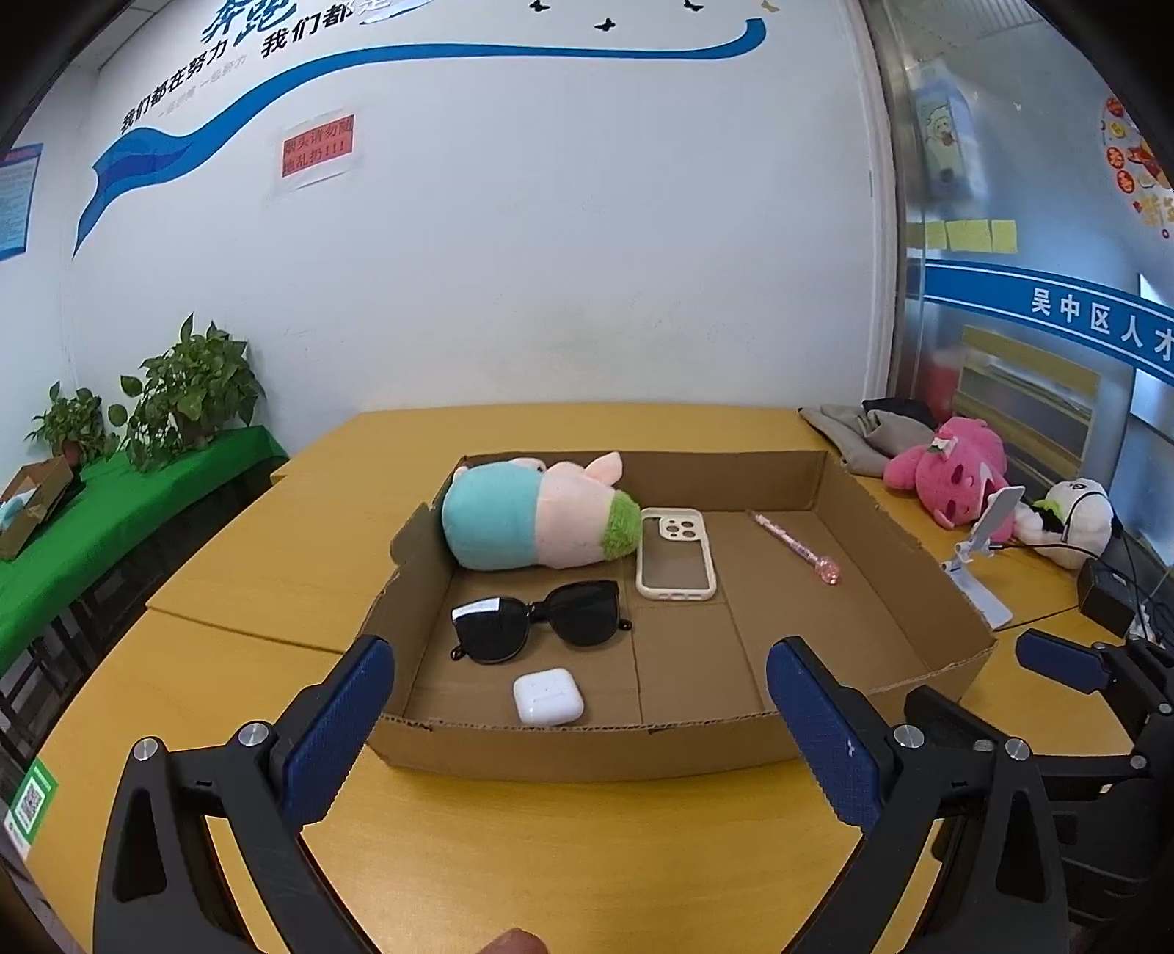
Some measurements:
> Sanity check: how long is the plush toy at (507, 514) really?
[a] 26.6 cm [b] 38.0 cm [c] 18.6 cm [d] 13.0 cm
c
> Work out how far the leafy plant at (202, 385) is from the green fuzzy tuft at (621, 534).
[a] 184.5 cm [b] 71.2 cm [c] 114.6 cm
c
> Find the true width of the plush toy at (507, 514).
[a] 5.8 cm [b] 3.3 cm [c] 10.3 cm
c
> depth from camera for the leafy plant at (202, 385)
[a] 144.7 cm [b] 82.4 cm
b
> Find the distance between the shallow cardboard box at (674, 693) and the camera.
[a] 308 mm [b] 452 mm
a
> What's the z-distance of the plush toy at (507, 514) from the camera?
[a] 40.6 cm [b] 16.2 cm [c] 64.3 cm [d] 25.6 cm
a
